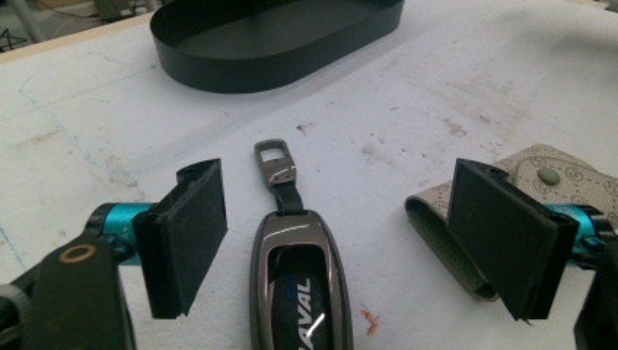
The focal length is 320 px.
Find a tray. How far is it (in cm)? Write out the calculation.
Location: (239, 47)
Edge pixels: (156, 46), (360, 46)
Span in the image = 360 - 156 = 204 px
Real span ≈ 18.9 cm
Depth = focal length × real span / span in the image = 320 × 18.9 / 204 = 29.6 cm
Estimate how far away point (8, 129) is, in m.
0.218
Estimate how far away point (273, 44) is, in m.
0.322
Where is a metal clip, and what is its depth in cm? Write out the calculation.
Location: (277, 168)
Edge pixels: (261, 168), (290, 157)
Span in the image = √((290 - 261)² + (168 - 157)²) = 31 px
Real span ≈ 1.9 cm
Depth = focal length × real span / span in the image = 320 × 1.9 / 31 = 19.6 cm
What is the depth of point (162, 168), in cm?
19.9
